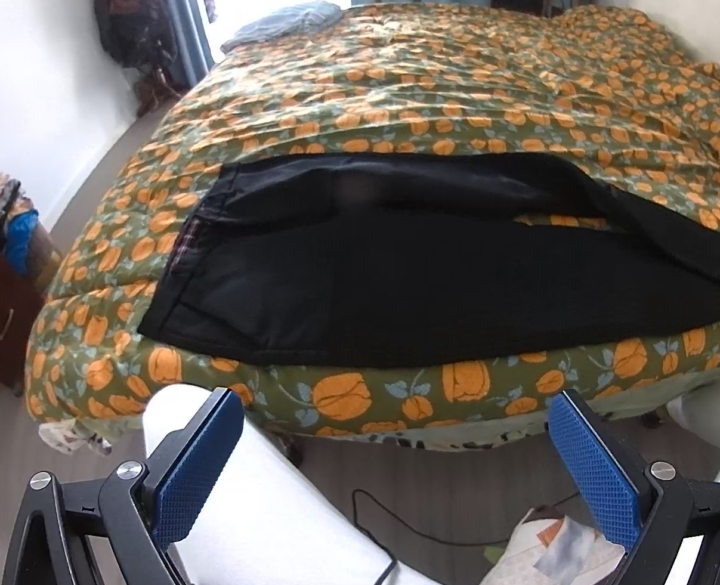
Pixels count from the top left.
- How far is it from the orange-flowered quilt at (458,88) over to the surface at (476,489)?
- Around 86.4 cm.
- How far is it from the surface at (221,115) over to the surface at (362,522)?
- Around 93.5 cm.
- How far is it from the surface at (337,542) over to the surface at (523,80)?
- Around 99.7 cm.
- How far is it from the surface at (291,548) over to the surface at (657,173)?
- Around 79.0 cm.
